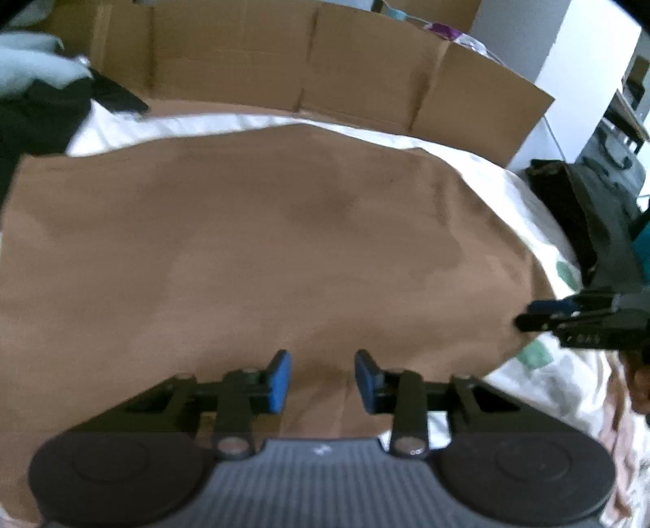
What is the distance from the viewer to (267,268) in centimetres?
24.5

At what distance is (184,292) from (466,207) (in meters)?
0.346

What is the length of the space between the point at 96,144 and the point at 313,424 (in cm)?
43.0

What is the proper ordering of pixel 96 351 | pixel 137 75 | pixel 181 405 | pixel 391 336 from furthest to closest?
pixel 137 75, pixel 391 336, pixel 96 351, pixel 181 405

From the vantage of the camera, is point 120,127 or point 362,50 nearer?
point 120,127

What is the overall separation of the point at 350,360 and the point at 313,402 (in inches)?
1.61

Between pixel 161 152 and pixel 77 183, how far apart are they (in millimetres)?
110

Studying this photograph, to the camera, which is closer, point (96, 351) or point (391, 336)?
point (96, 351)

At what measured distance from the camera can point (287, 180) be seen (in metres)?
0.316

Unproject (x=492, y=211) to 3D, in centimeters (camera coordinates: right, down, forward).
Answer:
(22.4, -9.5, 35.5)

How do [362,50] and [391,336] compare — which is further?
[362,50]

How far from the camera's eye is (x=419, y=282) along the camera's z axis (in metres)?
0.268

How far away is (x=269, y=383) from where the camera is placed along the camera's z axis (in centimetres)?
9.7

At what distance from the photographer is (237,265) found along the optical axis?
0.787 feet

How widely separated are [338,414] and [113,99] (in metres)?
0.609

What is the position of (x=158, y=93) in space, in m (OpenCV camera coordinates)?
(-0.339, -0.379, 0.443)

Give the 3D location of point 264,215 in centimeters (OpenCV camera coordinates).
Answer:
(-6.0, -6.5, 28.1)

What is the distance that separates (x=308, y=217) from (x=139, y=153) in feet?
0.734

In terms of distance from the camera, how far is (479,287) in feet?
0.923

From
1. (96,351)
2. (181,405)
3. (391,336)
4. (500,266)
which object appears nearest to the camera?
(181,405)

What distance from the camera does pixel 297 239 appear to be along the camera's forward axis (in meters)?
0.271

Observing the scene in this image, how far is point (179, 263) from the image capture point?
226 millimetres

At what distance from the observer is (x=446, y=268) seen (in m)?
0.287
